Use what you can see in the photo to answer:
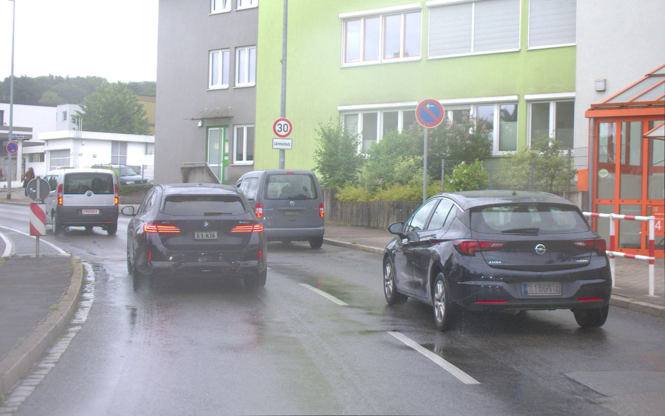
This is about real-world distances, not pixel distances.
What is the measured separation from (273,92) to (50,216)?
2283cm

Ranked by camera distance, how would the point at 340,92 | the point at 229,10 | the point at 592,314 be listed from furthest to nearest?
the point at 229,10, the point at 340,92, the point at 592,314

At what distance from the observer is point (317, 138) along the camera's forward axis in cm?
4273

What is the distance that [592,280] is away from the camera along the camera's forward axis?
1143 cm

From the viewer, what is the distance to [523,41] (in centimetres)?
3630

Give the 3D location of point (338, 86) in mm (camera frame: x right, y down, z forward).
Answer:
(297, -4113, 42021)

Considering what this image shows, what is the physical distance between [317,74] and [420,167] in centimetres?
1008

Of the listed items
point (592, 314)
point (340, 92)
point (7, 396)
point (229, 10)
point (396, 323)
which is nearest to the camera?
point (7, 396)

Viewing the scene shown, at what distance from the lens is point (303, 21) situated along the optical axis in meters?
43.4

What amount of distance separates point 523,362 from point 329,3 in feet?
106

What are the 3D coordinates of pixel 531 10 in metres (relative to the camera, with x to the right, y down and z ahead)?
(6.11, -5.83, 36.08)

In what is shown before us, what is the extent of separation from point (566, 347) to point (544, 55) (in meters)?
25.4

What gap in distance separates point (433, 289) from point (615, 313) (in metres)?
1.78

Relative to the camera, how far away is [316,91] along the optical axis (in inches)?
1688

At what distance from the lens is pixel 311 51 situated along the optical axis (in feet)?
141

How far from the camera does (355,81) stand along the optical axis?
4143cm

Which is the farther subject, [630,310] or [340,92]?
[340,92]

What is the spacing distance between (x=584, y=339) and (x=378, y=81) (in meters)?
29.8

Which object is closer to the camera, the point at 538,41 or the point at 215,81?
the point at 538,41

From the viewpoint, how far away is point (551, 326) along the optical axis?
37.5 feet

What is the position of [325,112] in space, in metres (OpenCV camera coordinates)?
(-0.17, -3.26, 42.49)

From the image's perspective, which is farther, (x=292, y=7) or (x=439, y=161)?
(x=292, y=7)

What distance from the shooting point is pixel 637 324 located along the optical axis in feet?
38.1
